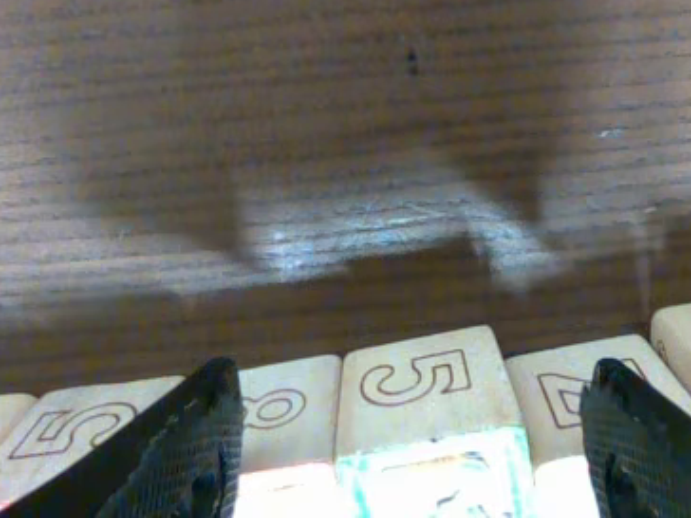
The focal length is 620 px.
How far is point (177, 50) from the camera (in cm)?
10.5
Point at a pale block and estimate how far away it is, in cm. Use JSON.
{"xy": [431, 433], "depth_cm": 9.2}
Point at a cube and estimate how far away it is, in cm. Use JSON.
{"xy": [549, 374], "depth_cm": 11.3}
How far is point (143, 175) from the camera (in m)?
0.11
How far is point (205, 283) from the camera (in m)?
0.12
